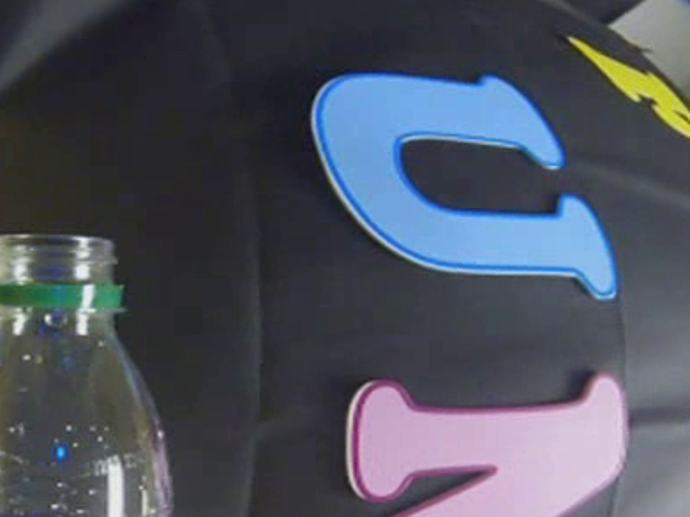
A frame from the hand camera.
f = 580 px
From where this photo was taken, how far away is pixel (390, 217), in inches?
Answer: 26 in
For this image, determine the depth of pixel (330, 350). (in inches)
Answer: 23 in
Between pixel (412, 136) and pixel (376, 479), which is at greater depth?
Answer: Pixel (412, 136)
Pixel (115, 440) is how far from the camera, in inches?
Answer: 4 in
